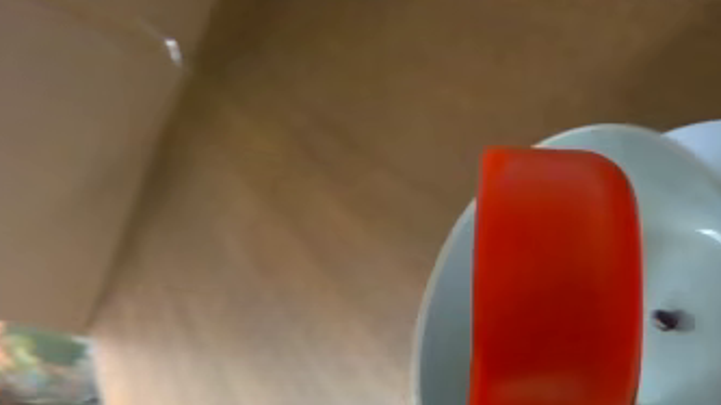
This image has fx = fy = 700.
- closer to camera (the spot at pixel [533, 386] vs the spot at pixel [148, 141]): The spot at pixel [533, 386].
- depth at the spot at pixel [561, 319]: 9.5 cm.
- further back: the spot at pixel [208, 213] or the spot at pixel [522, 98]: The spot at pixel [208, 213].
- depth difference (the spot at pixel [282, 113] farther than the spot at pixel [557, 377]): 54.4 cm.
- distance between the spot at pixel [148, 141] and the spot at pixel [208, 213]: 28.3 cm.
